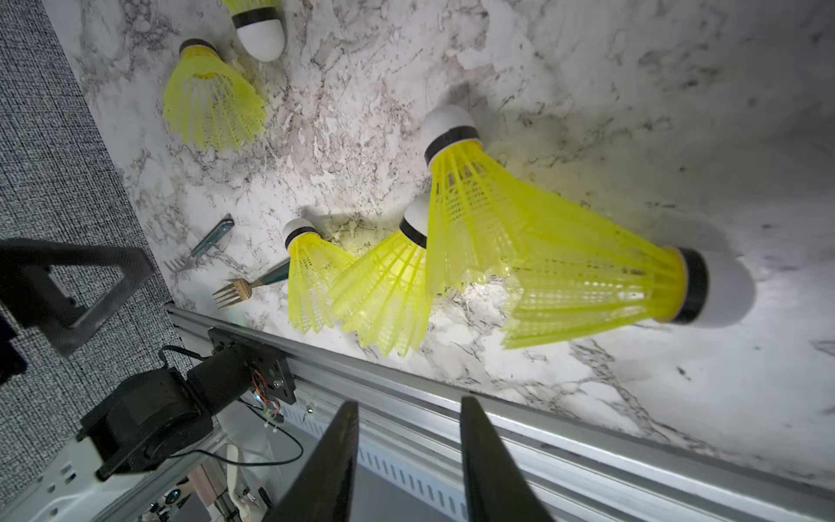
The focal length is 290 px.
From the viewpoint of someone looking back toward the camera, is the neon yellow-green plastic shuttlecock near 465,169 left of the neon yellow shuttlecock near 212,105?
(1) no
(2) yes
(2)
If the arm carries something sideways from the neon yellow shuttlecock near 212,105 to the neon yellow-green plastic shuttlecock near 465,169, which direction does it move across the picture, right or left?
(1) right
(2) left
(1)
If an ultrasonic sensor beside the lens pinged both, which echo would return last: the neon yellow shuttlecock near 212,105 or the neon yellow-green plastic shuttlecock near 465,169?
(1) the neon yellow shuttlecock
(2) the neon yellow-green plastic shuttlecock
(1)
